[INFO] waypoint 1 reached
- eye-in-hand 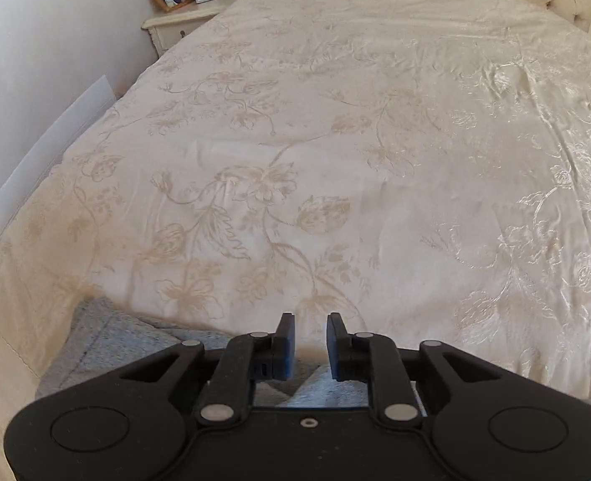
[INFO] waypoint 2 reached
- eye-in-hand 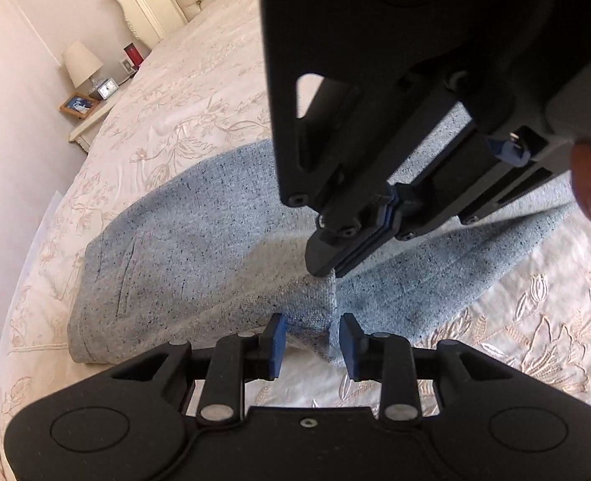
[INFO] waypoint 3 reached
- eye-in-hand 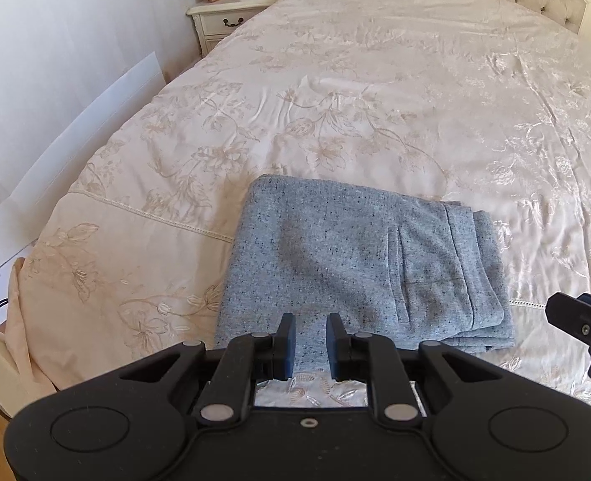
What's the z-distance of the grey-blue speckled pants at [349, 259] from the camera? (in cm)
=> 31.2 centimeters
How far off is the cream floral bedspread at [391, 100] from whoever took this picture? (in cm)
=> 51.0 centimeters
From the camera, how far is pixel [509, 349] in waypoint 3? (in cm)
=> 26.8 centimeters
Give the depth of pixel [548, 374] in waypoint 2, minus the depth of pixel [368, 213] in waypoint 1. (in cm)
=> -19.9 centimeters
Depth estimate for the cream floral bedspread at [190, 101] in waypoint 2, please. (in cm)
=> 52.8 centimeters
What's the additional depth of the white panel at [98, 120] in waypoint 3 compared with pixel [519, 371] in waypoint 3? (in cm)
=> 78.6 centimeters
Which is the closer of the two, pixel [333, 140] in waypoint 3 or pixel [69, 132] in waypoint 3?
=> Pixel [333, 140] in waypoint 3
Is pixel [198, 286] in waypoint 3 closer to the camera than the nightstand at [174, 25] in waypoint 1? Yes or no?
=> Yes
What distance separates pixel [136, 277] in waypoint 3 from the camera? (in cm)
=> 35.3 centimeters
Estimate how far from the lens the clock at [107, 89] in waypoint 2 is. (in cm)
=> 131.0 centimeters
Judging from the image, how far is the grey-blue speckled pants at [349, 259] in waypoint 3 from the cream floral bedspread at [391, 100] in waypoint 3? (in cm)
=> 36.0 centimeters
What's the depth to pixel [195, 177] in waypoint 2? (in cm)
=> 31.6 centimeters
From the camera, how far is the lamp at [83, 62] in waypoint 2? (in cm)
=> 120.4 centimeters
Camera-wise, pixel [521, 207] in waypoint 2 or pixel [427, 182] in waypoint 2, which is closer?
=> Pixel [427, 182] in waypoint 2
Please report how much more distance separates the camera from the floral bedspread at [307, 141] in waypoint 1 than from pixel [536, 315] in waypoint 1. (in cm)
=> 14.7 centimeters
